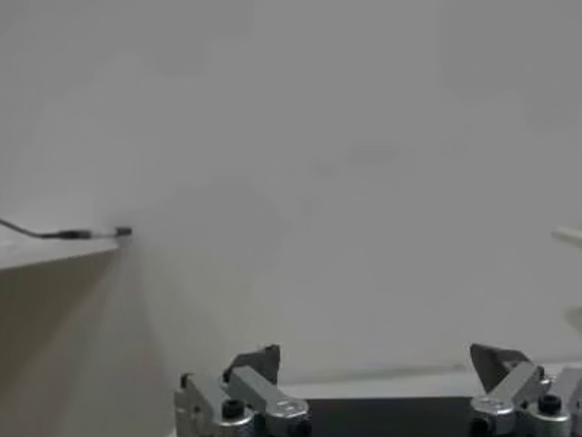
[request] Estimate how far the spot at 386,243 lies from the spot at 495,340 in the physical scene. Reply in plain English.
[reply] Measured in 3D, the distance from the spot at 495,340 to the spot at 386,243 is 18.5 centimeters.
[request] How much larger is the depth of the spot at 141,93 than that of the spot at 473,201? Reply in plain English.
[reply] From the camera, the spot at 141,93 is more distant than the spot at 473,201 by 9.1 centimeters.
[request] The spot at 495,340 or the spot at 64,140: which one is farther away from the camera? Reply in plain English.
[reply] Of the spot at 495,340 and the spot at 64,140, the camera is farther from the spot at 64,140.
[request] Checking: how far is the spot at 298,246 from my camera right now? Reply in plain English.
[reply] The distance from the camera to the spot at 298,246 is 62.4 centimeters.
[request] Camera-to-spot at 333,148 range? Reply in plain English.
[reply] In this image, the depth of the spot at 333,148 is roughly 61.3 centimeters.
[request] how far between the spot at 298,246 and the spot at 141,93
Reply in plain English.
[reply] The estimated distance from the spot at 141,93 to the spot at 298,246 is 29.0 centimeters.
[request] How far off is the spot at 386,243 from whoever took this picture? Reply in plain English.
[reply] From the lens, the spot at 386,243 is about 60.0 centimeters away.
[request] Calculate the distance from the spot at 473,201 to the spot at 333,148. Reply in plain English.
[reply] Going straight from the spot at 473,201 to the spot at 333,148 covers 19.0 centimeters.
